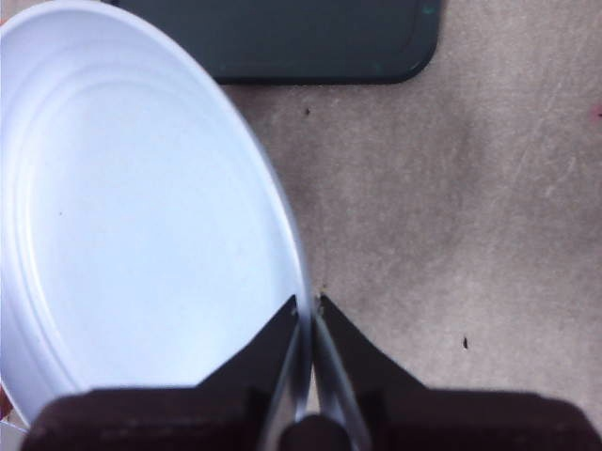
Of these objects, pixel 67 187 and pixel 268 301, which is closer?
pixel 268 301

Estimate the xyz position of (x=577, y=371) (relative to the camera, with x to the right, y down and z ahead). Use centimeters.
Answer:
(12.8, 7.1, 20.3)

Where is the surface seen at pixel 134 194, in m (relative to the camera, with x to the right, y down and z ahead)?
(-0.072, -0.012, 0.176)

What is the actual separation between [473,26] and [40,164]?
236 millimetres

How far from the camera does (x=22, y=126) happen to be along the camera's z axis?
187 millimetres

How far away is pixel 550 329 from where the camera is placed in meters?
0.21

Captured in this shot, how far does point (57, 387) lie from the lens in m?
0.21

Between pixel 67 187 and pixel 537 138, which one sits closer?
pixel 67 187

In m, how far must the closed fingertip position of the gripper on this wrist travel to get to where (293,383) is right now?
0.02

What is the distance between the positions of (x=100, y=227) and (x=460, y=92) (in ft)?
0.66

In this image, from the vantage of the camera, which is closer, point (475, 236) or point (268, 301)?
point (268, 301)

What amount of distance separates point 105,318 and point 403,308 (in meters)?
0.15

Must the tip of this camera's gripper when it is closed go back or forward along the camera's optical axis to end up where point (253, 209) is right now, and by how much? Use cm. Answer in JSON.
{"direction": "forward", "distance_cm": 2.4}

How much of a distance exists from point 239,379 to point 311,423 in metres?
0.02

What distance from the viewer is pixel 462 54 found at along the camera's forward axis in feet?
0.80

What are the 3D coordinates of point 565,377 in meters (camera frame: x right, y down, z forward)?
(0.124, 0.074, 0.205)

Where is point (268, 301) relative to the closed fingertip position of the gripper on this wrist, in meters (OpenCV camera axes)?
(-0.015, -0.002, 0.029)

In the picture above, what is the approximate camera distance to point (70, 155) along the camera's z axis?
0.607ft

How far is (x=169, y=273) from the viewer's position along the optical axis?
178 millimetres

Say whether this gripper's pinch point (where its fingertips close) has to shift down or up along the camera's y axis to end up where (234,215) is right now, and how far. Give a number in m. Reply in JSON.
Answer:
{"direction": "up", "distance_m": 0.033}

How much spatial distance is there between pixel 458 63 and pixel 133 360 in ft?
0.76

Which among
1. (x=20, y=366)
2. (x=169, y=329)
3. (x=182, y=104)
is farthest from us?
(x=20, y=366)

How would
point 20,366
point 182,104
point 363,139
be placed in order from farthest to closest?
point 363,139 → point 20,366 → point 182,104

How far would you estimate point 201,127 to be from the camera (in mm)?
148

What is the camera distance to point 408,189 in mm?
245

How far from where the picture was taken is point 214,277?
16.6 cm

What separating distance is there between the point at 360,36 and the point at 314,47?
30 millimetres
